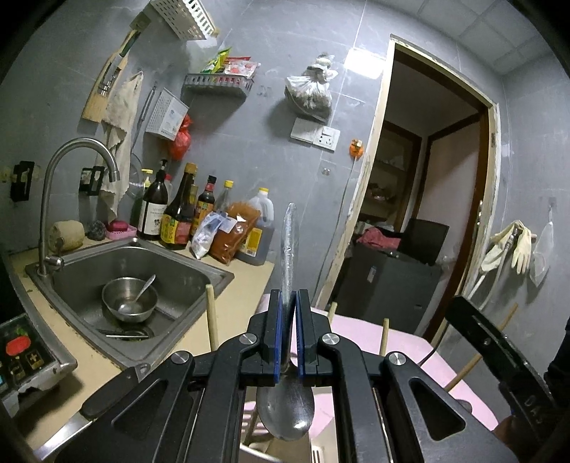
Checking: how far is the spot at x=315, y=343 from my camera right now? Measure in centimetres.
7.7 cm
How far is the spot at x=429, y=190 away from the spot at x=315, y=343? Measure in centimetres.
203.7 cm
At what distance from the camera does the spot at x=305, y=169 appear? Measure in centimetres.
75.4 cm
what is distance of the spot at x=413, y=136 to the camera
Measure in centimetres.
181.7 cm
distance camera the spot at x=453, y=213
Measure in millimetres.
1193 mm
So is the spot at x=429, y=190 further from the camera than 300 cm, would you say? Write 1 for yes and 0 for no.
0
